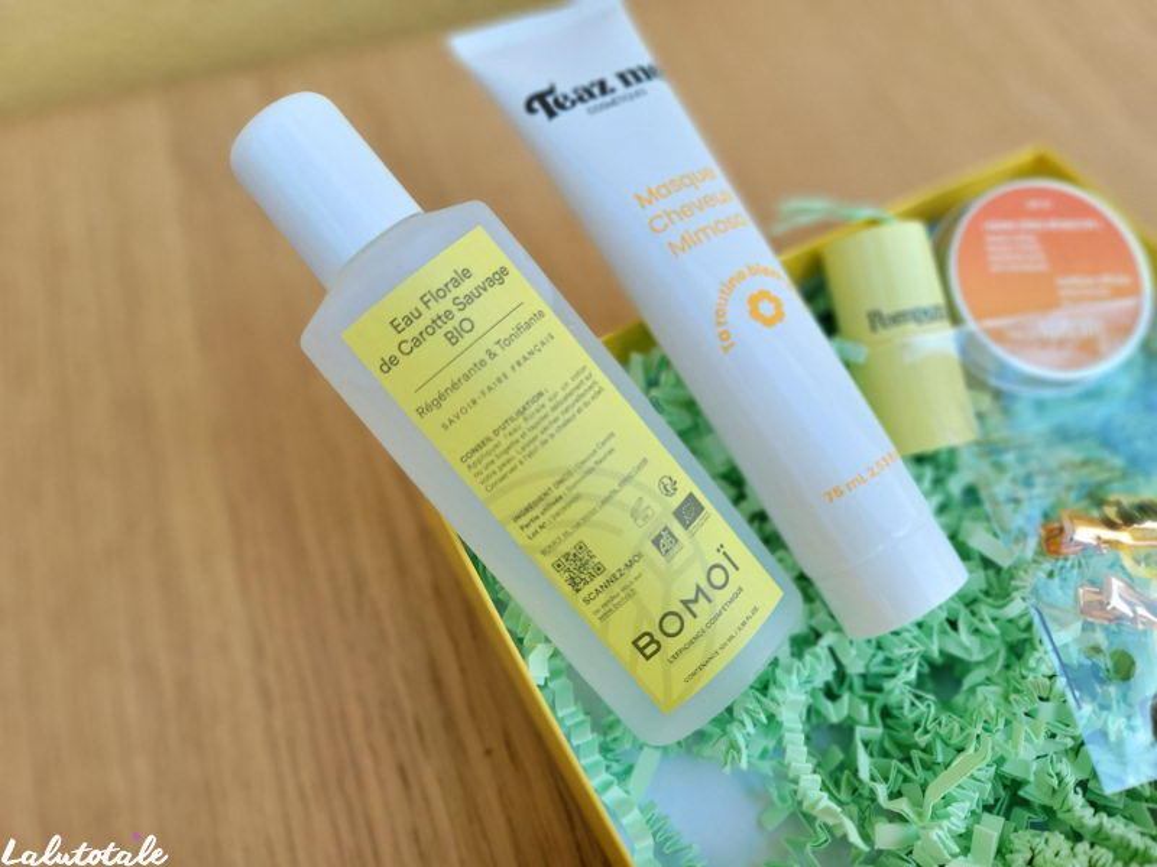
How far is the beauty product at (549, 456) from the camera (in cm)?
17.1
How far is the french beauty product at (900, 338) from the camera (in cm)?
22.6
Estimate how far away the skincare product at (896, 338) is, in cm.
22.6
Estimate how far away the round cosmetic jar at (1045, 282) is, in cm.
24.7
